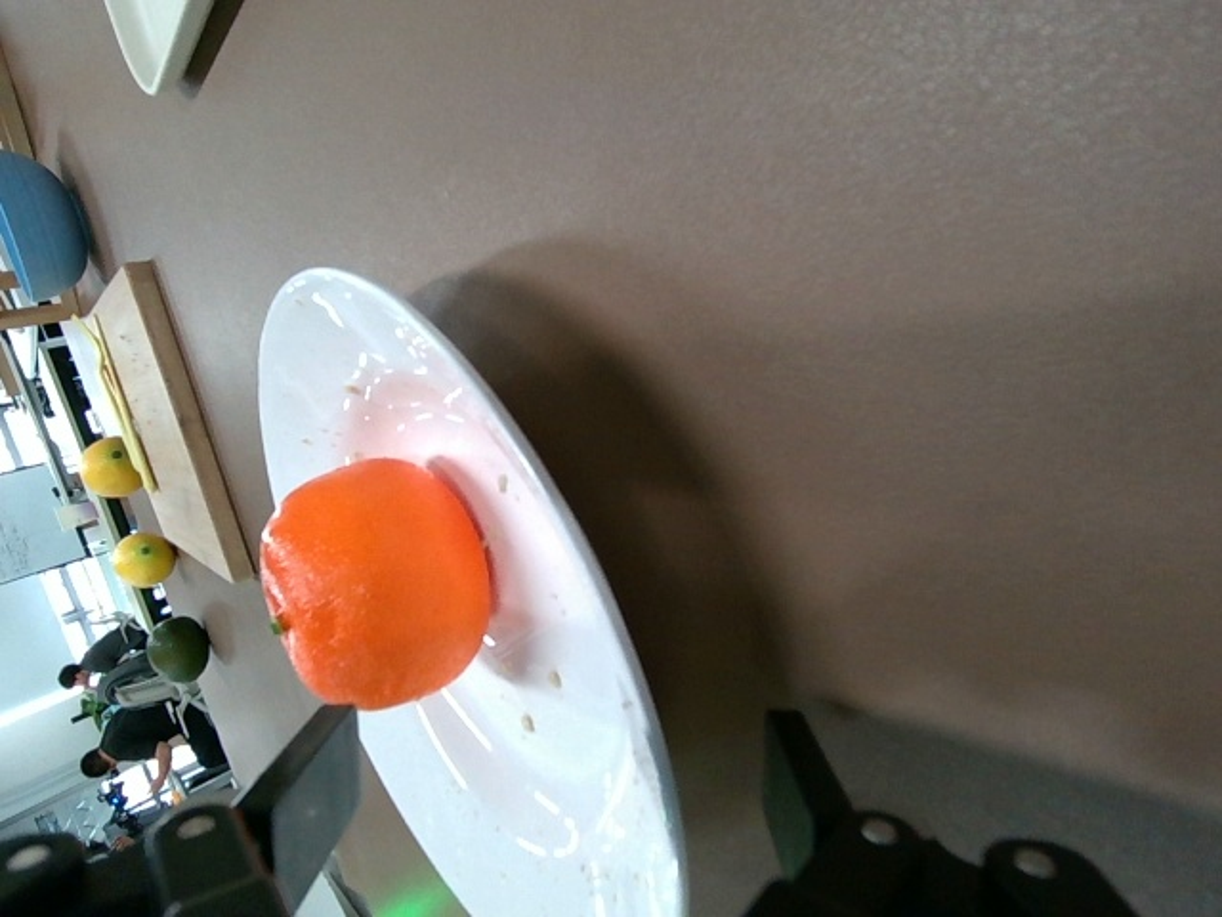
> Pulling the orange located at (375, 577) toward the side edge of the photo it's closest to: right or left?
Left.
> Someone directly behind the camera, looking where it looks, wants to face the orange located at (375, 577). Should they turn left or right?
Left.
